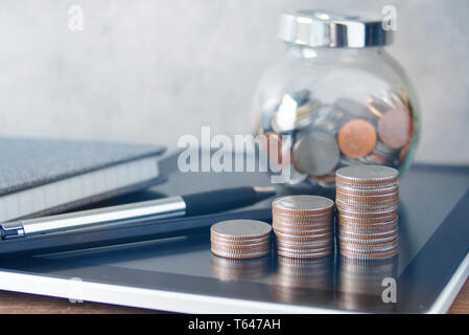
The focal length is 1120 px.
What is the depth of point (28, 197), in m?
0.514
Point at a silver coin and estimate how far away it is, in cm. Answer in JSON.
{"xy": [241, 229], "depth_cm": 48.0}
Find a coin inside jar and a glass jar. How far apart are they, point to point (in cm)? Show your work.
Coin inside jar: pixel (315, 153), depth ≈ 54.9 cm
Glass jar: pixel (337, 98), depth ≈ 55.5 cm
Offset in the image plane ≈ 2.9 cm
Depth offset = 55.5 - 54.9 = 0.6 cm
Distance = √(offset in the image plane² + depth offset²) = √(2.9² + 0.6²) = 3.0 cm
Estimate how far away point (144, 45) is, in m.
0.698
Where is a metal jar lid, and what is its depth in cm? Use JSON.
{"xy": [332, 29], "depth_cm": 53.6}
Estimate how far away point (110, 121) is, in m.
0.718
